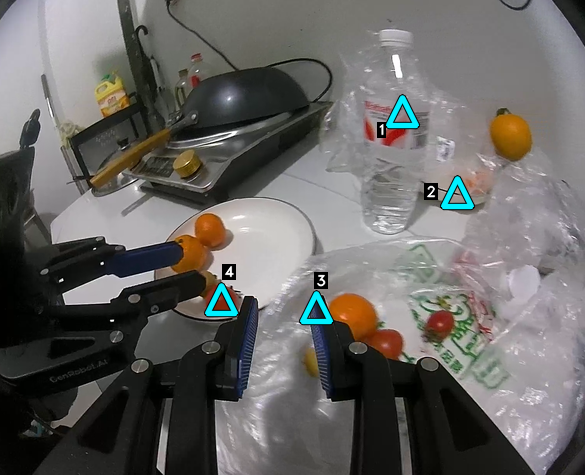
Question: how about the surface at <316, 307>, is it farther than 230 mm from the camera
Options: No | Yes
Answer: No

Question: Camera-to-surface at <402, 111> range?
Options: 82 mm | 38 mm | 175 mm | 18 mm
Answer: 175 mm

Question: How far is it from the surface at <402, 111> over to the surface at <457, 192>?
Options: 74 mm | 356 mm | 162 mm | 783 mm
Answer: 162 mm

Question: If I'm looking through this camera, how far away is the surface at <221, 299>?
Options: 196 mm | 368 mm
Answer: 196 mm

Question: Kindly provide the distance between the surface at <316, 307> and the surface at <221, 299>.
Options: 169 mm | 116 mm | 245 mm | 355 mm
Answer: 116 mm

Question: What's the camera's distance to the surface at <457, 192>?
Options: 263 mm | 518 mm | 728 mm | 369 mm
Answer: 263 mm

